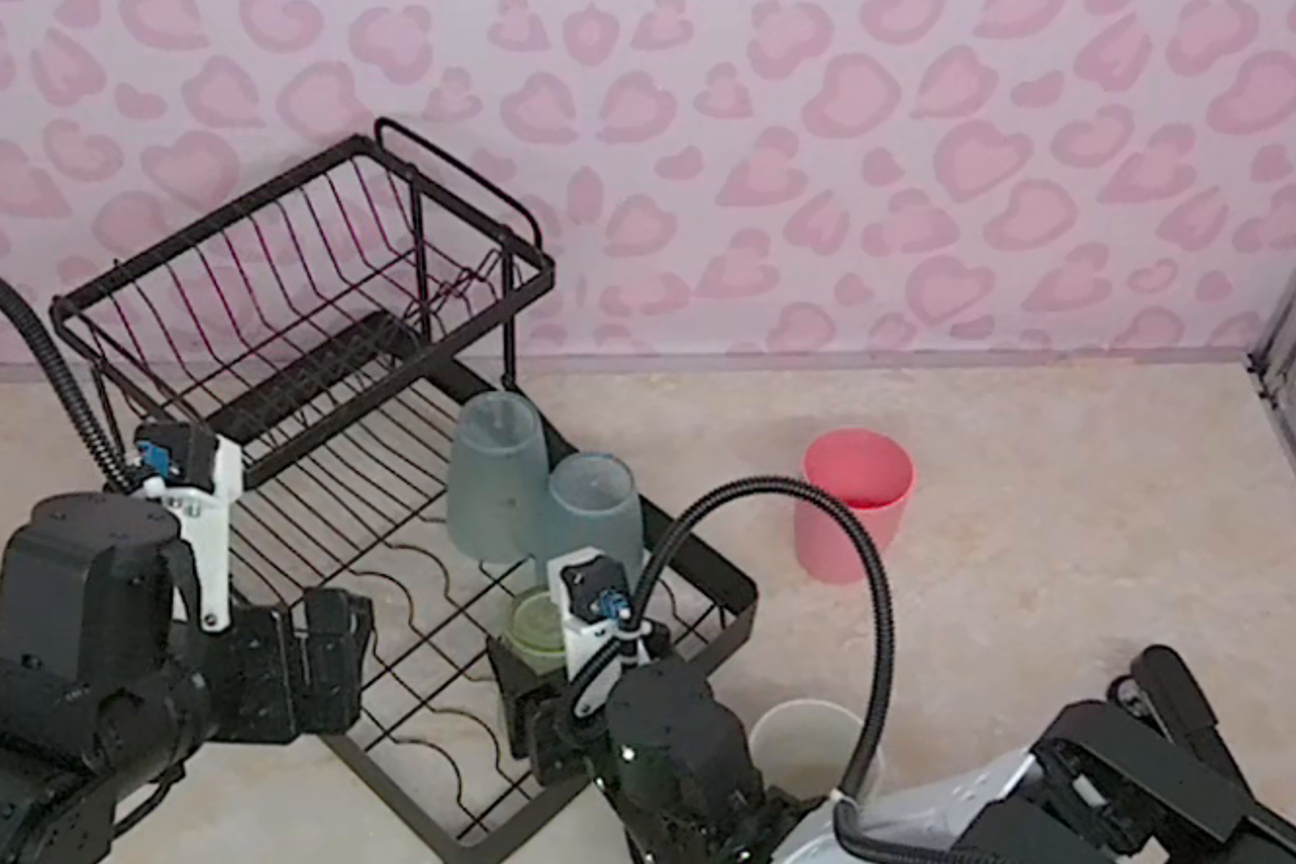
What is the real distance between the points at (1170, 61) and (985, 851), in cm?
74.3
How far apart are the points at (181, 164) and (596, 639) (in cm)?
53.8
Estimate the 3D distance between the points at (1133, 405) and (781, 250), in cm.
32.4
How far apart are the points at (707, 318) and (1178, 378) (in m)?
0.40
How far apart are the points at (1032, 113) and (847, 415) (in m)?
0.27
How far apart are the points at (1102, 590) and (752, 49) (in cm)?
47.6
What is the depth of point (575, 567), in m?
0.83
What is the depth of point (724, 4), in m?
1.02
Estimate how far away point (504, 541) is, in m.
1.09
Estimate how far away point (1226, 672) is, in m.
1.04
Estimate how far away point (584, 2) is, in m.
1.02
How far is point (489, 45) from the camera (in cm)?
104.2
